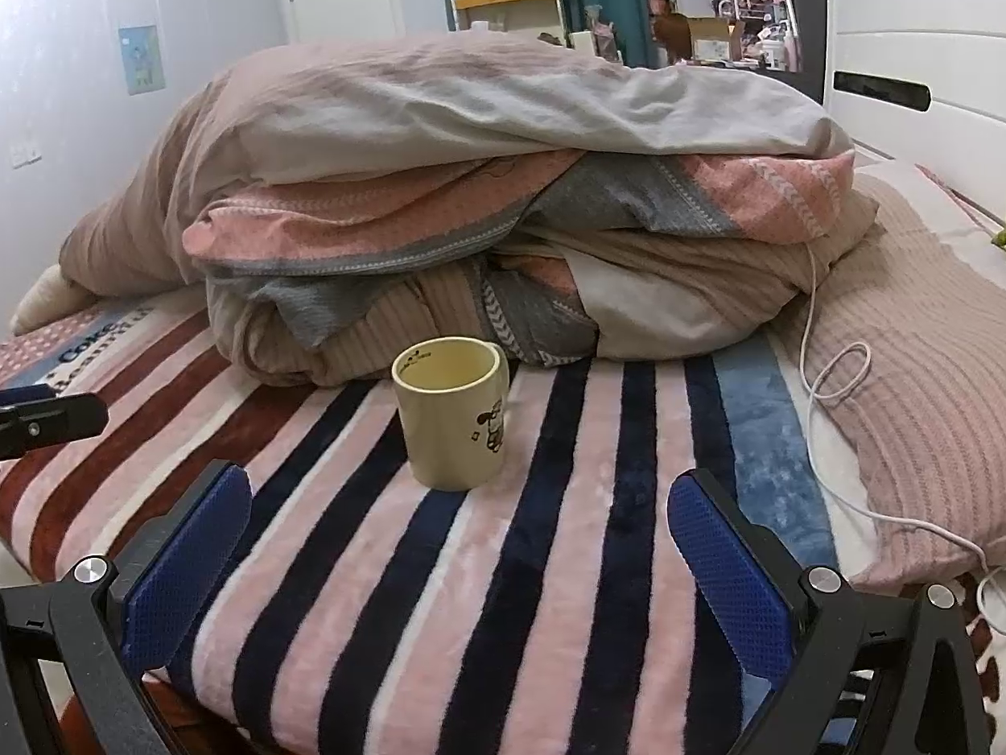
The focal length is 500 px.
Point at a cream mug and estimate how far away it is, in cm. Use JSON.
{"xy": [436, 418], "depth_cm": 34.5}
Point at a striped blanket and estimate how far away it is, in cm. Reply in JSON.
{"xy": [503, 650], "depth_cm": 23.8}
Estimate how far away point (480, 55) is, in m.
0.435
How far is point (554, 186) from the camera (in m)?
0.440
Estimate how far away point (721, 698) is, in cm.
17.8
